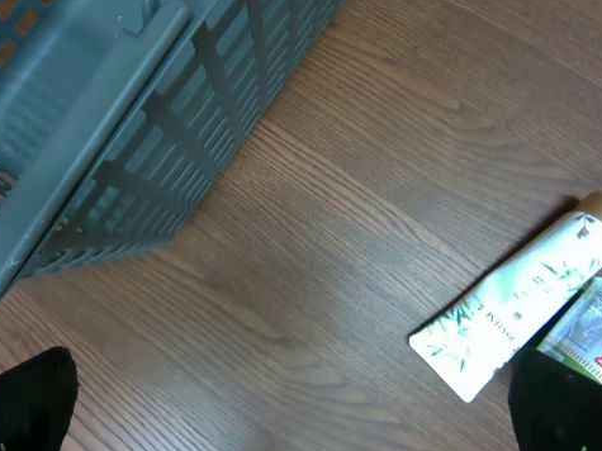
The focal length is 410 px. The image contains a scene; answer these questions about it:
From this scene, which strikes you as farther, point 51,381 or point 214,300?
point 214,300

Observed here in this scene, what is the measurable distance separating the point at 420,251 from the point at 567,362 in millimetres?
144

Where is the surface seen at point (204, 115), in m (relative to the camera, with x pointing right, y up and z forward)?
(-0.056, 0.064, 0.239)

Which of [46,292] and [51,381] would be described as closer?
[51,381]

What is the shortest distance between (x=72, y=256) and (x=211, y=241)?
20.2cm

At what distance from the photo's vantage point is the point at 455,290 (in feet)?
1.286

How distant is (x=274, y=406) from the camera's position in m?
0.386

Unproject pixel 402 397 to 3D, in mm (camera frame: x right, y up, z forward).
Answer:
(94, -159, 383)

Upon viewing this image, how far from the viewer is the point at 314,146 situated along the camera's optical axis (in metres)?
0.409

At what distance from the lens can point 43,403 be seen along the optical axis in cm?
7.7

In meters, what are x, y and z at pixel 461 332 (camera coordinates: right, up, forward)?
(0.142, -0.094, 0.367)

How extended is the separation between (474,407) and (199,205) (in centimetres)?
32.0

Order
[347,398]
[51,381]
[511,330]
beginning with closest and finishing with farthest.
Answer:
[51,381] < [511,330] < [347,398]

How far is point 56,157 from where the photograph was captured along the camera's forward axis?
0.132 m

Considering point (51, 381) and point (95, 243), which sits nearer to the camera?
point (51, 381)

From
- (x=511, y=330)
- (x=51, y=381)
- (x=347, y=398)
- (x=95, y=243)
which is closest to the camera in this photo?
(x=51, y=381)

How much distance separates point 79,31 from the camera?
0.397 m

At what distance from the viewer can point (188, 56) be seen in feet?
0.574

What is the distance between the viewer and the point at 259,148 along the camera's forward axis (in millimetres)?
410

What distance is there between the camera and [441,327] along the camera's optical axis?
37.4 centimetres

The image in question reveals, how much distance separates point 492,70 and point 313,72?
0.177 m

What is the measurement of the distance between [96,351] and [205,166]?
22.7 centimetres

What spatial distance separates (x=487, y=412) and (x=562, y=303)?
12.0cm
